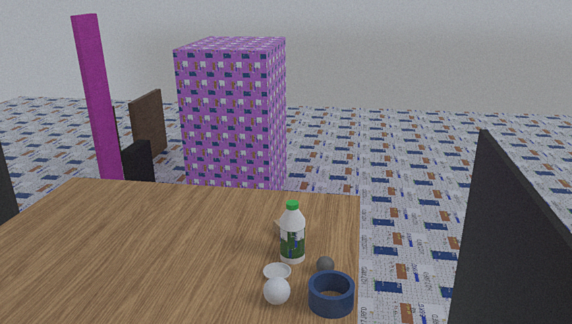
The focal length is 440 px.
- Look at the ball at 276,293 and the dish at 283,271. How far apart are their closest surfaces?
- Approx. 3cm
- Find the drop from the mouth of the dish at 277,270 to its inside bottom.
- Approx. 1cm
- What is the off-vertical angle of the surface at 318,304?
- Approx. 0 deg
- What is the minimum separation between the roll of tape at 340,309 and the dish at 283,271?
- Approx. 7cm
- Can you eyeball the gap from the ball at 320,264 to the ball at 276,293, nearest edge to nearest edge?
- Approx. 10cm
